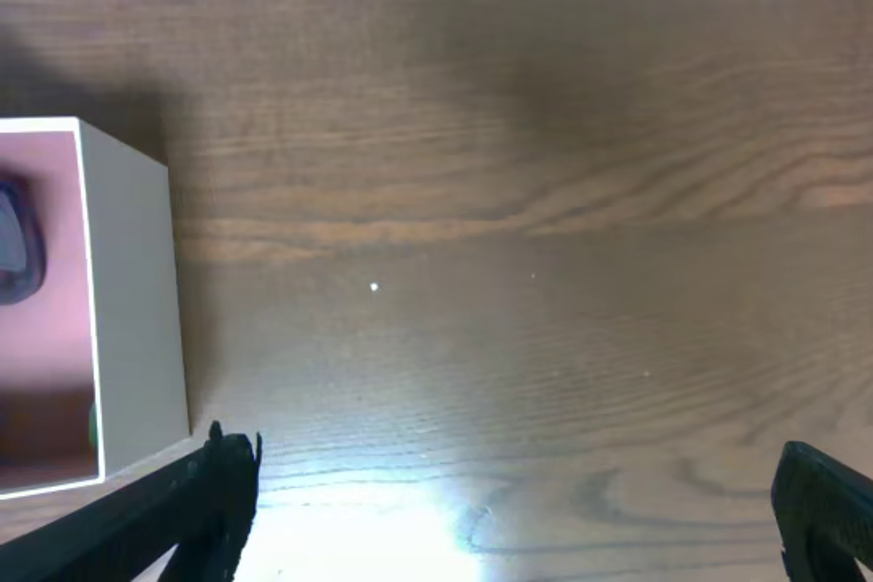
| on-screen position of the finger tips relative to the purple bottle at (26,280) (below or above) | Below. |
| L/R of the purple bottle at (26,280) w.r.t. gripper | Left. |
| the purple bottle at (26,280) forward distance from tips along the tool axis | 9 in. |
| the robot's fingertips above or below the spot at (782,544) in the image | Above. |
